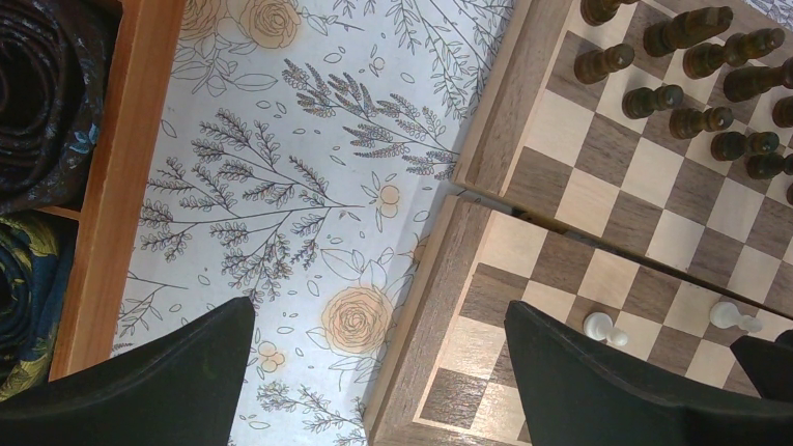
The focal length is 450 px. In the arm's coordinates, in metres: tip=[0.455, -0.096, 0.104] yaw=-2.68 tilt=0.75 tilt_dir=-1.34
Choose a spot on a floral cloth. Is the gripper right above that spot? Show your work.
Floral cloth: pixel (29, 47)
Spot straight below the gripper: (347, 261)
Gap right in the image ≈ -0.126 m
Gap up in the image ≈ 0.094 m
Image right, in the arm's axes = (cos(yaw), sin(yaw)) = (cos(-2.68), sin(-2.68)) = (-0.895, -0.445)
Image up, in the arm's axes = (-sin(yaw), cos(yaw)) = (0.445, -0.895)
Move = gap right × image right + gap up × image up = -0.126 × (-0.895, -0.445) + 0.094 × (0.445, -0.895) = (0.155, -0.028) m
Goal = tip + move = (0.455, -0.096) + (0.155, -0.028) = (0.610, -0.124) m
Distance to move = √(0.155² + (-0.028)²) = 0.158 m
Lined up (within 0.02 m)? 0.158 ≥ 0.02, so no
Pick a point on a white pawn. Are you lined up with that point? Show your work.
White pawn: pixel (600, 329)
Spot straight below the gripper: (347, 261)
Gap right in the image ≈ 0.134 m
Gap up in the image ≈ -0.036 m
Image right, in the arm's axes = (cos(yaw), sin(yaw)) = (cos(-2.68), sin(-2.68)) = (-0.895, -0.445)
Image up, in the arm's axes = (-sin(yaw), cos(yaw)) = (0.445, -0.895)
Move = gap right × image right + gap up × image up = 0.134 × (-0.895, -0.445) + (-0.036) × (0.445, -0.895) = (-0.136, -0.027) m
Goal = tip + move = (0.455, -0.096) + (-0.136, -0.027) = (0.319, -0.123) m
Distance to move = √((-0.136)² + (-0.027)²) = 0.139 m
Lined up (within 0.02 m)? 0.139 ≥ 0.02, so no
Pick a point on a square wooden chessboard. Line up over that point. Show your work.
Square wooden chessboard: pixel (591, 168)
Spot straight below the gripper: (347, 261)
Gap right in the image ≈ 0.124 m
Gap up in the image ≈ 0.050 m
Image right, in the arm's axes = (cos(yaw), sin(yaw)) = (cos(-2.68), sin(-2.68)) = (-0.895, -0.445)
Image up, in the arm's axes = (-sin(yaw), cos(yaw)) = (0.445, -0.895)
Move = gap right × image right + gap up × image up = 0.124 × (-0.895, -0.445) + 0.050 × (0.445, -0.895) = (-0.089, -0.100) m
Goal = tip + move = (0.455, -0.096) + (-0.089, -0.100) = (0.366, -0.196) m
Distance to move = √((-0.089)² + (-0.100)²) = 0.134 m
Lined up already (within 0.02 m)? 0.134 ≥ 0.02, so no
